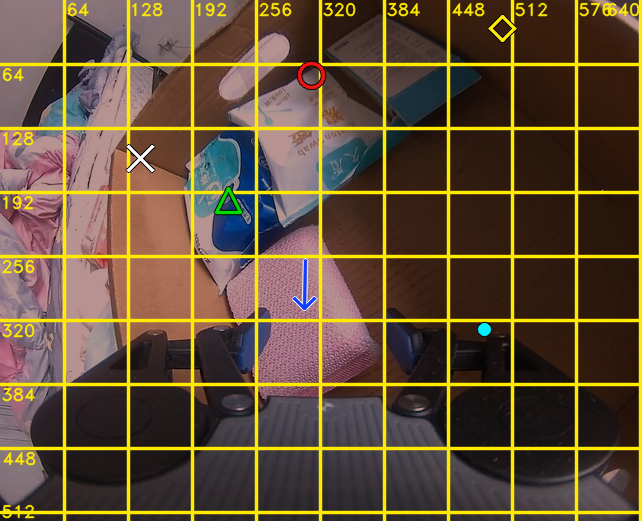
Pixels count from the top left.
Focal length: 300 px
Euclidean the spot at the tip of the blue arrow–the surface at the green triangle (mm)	96
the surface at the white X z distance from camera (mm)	235
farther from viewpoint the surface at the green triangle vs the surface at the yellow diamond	surface at the green triangle
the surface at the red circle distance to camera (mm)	219
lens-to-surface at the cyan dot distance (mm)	150
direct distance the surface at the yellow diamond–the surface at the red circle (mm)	154
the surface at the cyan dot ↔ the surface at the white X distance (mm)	305
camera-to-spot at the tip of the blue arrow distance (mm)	174
